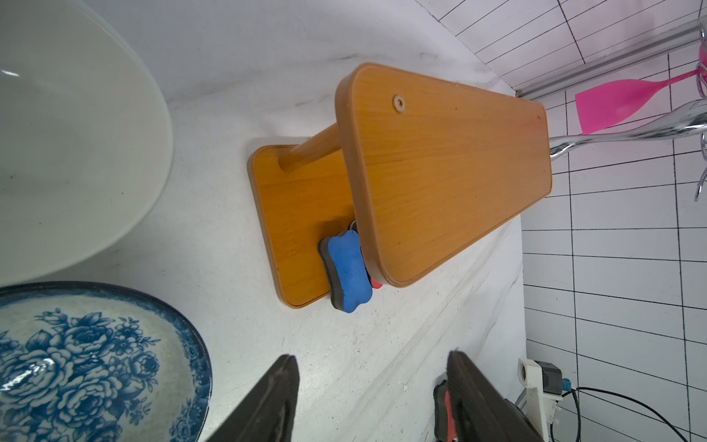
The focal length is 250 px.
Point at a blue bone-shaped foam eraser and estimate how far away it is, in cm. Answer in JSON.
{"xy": [340, 249], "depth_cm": 23.0}
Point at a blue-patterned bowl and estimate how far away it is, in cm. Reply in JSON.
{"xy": [106, 365], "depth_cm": 14.3}
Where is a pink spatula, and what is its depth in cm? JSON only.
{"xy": [609, 102], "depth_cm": 47.5}
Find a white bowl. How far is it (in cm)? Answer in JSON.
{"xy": [87, 149], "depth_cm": 14.4}
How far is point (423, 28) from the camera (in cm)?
38.6
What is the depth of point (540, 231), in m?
0.657
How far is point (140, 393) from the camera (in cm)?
14.9
